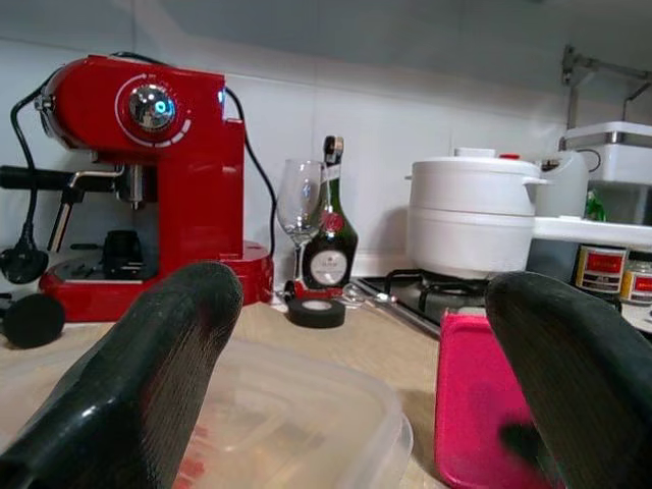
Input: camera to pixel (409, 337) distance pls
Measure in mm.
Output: 476 mm
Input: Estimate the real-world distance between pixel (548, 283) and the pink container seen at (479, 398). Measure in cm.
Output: 15.8 cm
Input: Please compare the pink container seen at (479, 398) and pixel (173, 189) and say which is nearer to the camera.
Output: the pink container seen at (479, 398)
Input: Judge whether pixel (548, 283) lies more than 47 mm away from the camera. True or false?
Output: true
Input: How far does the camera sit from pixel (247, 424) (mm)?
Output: 243 mm
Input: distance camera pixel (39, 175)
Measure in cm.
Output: 51.0 cm
